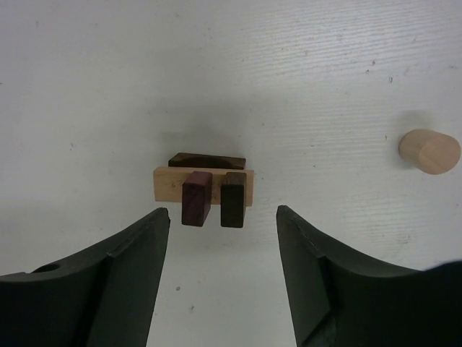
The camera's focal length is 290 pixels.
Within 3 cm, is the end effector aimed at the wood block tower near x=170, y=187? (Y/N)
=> N
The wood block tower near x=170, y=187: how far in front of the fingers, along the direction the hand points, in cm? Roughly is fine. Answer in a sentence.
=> The fingertips would draw even with the wood block tower near x=170, y=187 after a forward move of 5 cm.
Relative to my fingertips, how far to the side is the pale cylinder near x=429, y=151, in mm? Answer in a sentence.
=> The sideways correction needed to align the end effector with the pale cylinder near x=429, y=151 is 145 mm to the right.
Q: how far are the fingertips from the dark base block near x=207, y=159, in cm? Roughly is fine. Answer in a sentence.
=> Measured at the fingertips, my distance to the dark base block near x=207, y=159 is 10 cm.
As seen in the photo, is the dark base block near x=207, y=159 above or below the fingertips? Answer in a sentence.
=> The dark base block near x=207, y=159 appears above the fingertips in the photo.
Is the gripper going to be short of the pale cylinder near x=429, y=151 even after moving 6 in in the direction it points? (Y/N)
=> N
